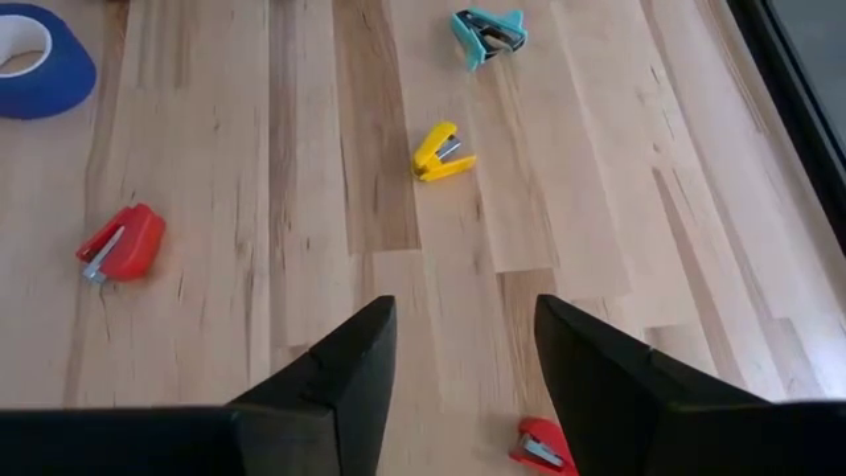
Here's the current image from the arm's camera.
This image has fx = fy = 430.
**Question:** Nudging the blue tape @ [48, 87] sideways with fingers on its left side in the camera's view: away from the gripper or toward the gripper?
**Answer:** toward the gripper

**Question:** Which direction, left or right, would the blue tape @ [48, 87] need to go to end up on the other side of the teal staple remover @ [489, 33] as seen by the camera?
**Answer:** right

